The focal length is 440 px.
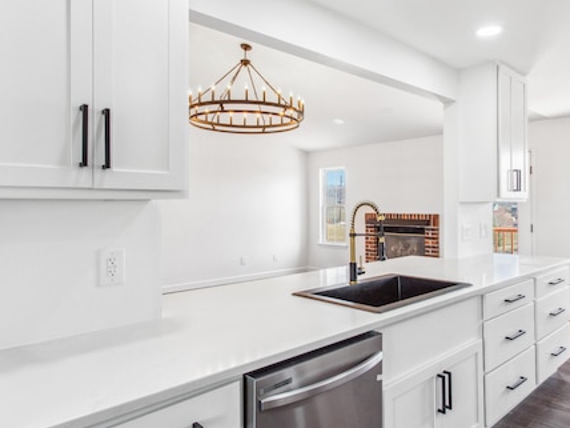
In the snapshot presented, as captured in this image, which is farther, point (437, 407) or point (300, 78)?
point (300, 78)

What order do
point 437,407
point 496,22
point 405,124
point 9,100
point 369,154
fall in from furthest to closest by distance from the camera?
point 369,154 > point 405,124 > point 496,22 > point 437,407 > point 9,100

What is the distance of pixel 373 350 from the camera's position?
1.57 m

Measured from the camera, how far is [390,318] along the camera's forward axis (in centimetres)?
165

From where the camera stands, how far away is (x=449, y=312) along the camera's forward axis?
1.97 m

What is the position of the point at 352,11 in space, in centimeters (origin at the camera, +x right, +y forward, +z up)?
(37, 229, 110)

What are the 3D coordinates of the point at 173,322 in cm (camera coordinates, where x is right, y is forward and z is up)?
(-39, 165, -39)

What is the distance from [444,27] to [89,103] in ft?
6.85

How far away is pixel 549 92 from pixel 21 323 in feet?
13.9

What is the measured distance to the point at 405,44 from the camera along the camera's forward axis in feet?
9.07

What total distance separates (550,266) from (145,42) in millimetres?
2875

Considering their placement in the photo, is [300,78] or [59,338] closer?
[59,338]

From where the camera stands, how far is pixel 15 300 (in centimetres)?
143

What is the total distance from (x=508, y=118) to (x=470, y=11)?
1210 mm

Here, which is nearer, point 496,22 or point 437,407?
point 437,407

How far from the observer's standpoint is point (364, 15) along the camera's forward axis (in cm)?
234

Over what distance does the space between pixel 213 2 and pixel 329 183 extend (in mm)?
6272

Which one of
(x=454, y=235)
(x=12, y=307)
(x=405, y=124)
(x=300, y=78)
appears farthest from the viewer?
(x=405, y=124)

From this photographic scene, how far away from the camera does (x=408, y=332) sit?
1.76 m

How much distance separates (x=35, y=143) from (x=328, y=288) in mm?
1436

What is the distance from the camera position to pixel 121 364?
4.09 feet

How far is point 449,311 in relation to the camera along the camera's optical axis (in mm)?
1974

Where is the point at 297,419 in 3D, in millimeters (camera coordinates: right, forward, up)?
(44, 1338, -606)
